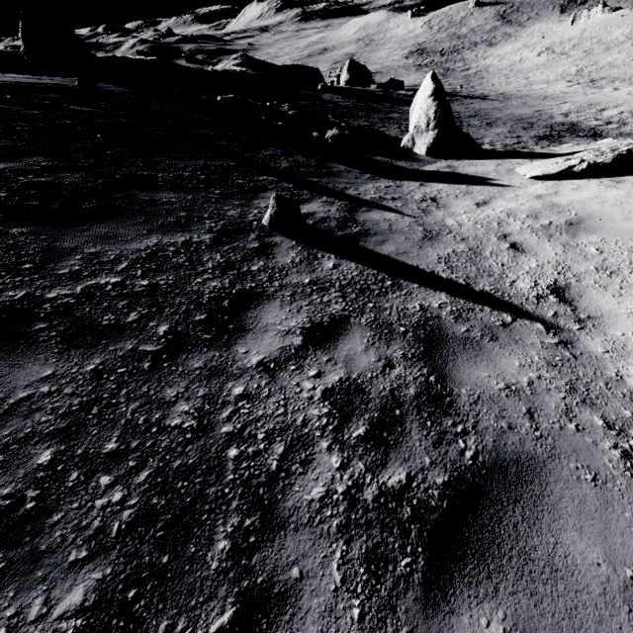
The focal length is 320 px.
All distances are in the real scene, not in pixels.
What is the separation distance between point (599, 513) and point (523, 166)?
998 cm

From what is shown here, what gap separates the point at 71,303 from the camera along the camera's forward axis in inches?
124

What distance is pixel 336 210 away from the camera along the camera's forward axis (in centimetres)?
637

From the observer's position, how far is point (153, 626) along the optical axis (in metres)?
1.52

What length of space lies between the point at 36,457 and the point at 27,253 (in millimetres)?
2789

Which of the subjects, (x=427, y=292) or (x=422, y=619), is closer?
(x=422, y=619)

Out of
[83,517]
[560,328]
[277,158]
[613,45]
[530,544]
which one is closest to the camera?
[83,517]

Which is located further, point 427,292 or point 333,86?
point 333,86

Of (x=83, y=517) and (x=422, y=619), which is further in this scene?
(x=83, y=517)

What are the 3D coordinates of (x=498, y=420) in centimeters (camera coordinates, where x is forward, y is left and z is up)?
(264, -152, -87)

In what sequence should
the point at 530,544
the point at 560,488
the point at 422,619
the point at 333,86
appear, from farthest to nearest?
the point at 333,86, the point at 560,488, the point at 530,544, the point at 422,619

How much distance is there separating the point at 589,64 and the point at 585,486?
6967 centimetres

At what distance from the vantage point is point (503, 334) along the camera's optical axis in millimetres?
3578

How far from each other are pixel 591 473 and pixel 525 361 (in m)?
1.15

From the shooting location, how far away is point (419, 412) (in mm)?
2646

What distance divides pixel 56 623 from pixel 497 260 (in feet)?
19.4

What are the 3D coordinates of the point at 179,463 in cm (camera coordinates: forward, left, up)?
(213, 92, -99)

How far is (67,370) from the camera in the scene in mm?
2547

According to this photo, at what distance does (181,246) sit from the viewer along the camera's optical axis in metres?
4.40

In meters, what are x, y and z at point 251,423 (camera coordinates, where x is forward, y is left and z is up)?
(2.43, 0.50, -0.82)

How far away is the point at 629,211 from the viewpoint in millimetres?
5742

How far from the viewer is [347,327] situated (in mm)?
3449

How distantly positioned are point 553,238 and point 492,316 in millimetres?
2708
